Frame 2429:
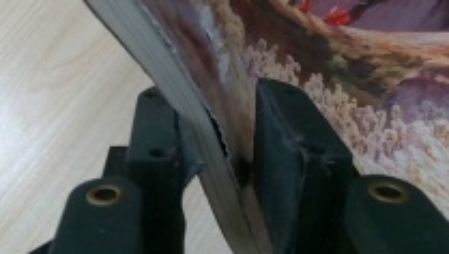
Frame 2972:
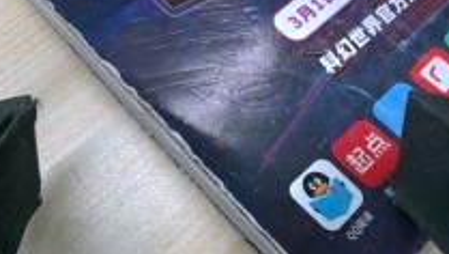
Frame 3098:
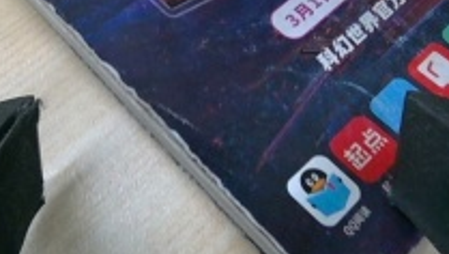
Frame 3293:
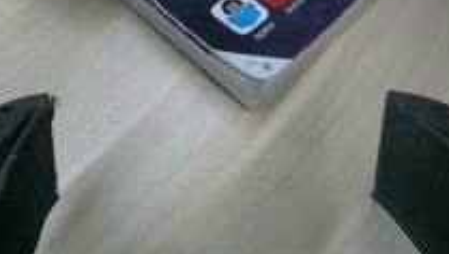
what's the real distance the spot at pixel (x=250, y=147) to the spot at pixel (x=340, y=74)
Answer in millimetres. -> 34mm
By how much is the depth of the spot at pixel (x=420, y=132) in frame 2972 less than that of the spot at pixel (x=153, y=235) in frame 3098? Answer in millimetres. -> 22mm
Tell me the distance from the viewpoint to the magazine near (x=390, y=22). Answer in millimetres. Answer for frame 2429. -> 162mm
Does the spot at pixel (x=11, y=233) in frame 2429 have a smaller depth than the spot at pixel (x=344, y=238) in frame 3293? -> no
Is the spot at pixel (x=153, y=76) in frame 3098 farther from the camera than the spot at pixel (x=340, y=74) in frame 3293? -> no
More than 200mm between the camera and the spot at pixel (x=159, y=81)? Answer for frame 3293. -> no
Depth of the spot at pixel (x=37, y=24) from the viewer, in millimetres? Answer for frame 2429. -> 247mm
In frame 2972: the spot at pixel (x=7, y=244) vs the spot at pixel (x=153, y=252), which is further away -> the spot at pixel (x=153, y=252)
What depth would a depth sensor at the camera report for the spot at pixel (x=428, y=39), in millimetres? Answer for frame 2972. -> 119mm
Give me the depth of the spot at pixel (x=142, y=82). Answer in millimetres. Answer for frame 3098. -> 109mm
